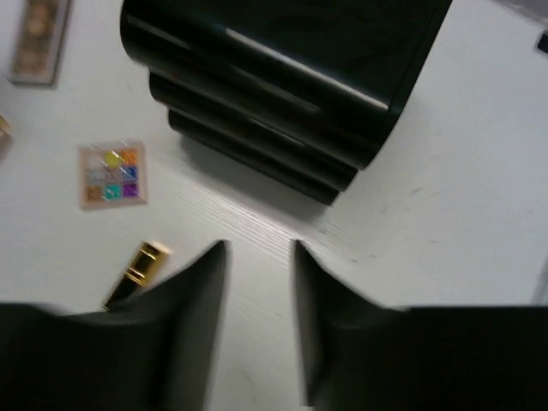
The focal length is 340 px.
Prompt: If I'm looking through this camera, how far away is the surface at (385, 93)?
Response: 19.8 cm.

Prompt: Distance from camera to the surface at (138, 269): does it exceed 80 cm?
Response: no

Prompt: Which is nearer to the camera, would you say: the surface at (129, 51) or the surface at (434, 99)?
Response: the surface at (129, 51)

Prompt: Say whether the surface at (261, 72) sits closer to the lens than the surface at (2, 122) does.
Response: yes

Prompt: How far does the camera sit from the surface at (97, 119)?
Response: Maybe 38.4 cm.

